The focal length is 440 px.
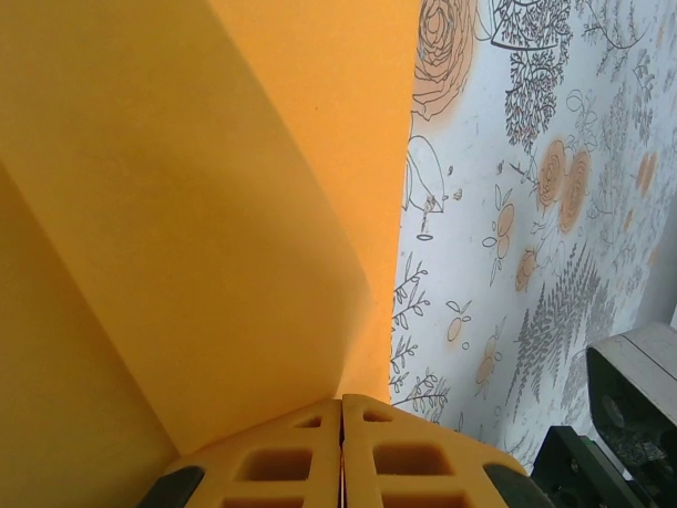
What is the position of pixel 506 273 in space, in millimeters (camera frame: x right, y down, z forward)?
(63, 7, 164)

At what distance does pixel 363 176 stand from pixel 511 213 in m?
0.086

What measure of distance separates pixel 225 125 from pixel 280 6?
0.019 metres

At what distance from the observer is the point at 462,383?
0.157 m

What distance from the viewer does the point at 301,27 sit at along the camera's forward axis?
0.064 metres

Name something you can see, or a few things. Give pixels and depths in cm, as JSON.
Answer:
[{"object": "orange paper", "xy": [206, 211], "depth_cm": 6.2}]

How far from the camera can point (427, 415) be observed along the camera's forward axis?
140 mm

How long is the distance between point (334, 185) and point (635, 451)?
0.130m

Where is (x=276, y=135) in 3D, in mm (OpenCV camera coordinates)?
(-10, -18, 67)

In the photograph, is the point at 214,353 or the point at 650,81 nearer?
the point at 214,353

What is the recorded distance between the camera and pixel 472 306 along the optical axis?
0.146 metres

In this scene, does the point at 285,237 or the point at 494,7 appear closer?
the point at 285,237

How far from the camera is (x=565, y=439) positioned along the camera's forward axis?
16.5cm

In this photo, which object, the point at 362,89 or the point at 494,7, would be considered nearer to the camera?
the point at 362,89

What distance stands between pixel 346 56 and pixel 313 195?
0.93 inches

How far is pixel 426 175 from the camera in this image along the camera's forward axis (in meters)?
0.105

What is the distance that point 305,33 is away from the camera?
6.5 cm

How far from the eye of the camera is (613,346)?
12.7 centimetres
